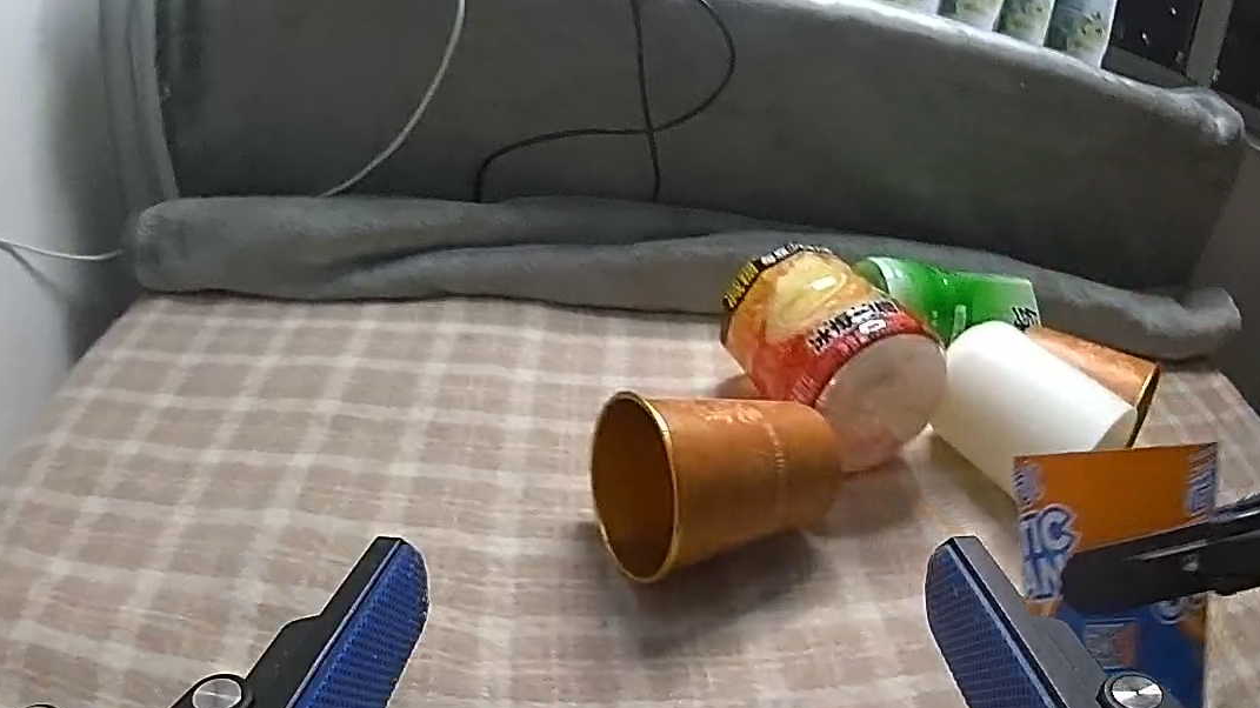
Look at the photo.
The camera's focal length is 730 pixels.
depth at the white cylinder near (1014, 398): 314 millimeters
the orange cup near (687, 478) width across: 57 millimeters
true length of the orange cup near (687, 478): 99 millimeters
